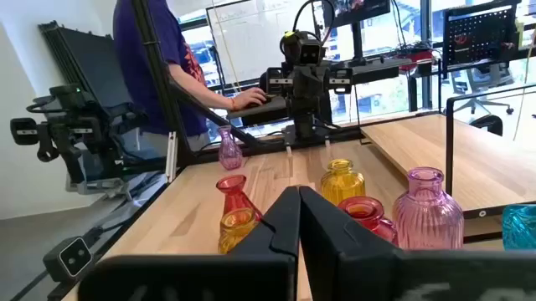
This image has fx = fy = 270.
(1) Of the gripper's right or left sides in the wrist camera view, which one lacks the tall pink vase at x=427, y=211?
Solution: left
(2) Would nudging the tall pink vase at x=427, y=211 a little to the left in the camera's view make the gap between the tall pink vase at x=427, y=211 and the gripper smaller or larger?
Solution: smaller
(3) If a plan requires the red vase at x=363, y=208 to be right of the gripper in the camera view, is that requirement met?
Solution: yes
